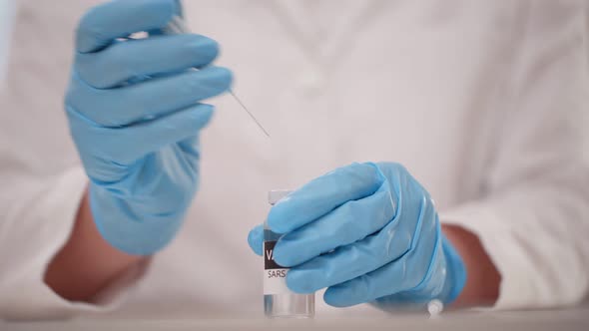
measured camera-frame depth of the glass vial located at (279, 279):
392 millimeters.
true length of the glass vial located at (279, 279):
60 millimeters.
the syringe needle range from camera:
436 millimeters.
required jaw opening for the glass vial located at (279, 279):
24 millimeters.
